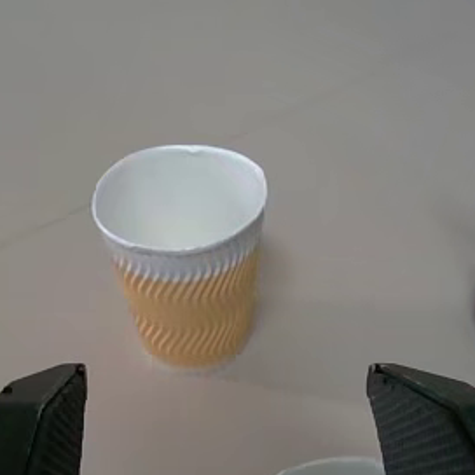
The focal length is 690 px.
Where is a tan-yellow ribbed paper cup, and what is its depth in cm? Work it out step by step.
Pixel: (177, 208)
Edge pixels: (161, 360), (186, 144)
Size in the image = √((186 − 161)² + (360 − 144)²) = 217 px
Real size ≈ 9.7 cm
Distance from the camera = focal length × real size / size in the image = 690 × 9.7 / 217 = 30.8 cm
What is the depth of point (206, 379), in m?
0.329
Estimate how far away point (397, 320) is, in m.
0.339
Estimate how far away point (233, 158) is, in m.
0.297
